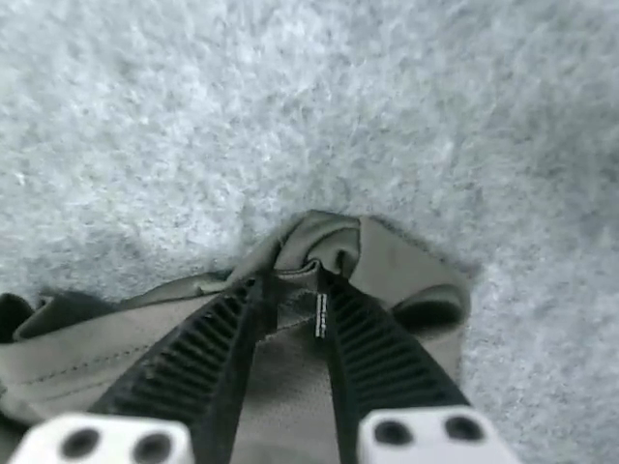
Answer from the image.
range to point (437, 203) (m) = 0.12
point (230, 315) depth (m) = 0.11
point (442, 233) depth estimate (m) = 0.12
